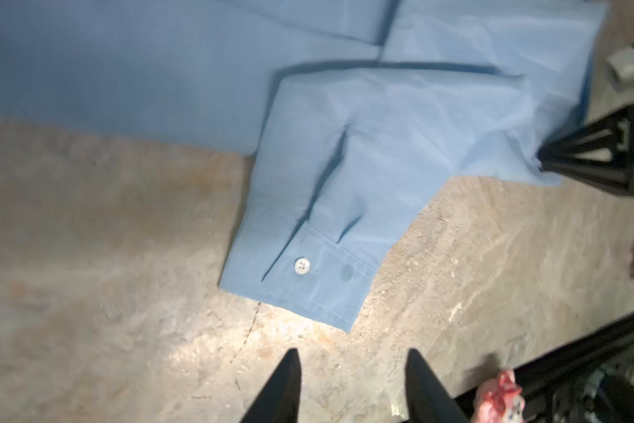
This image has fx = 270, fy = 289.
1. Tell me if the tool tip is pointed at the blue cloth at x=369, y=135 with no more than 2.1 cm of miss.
No.
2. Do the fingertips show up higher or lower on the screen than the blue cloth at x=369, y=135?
Lower.
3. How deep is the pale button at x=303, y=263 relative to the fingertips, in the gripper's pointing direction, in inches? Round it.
Around 4 in.
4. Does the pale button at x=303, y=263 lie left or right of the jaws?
Left.
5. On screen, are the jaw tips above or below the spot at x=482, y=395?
Above.
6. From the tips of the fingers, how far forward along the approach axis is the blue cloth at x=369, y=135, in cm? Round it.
Around 13 cm.
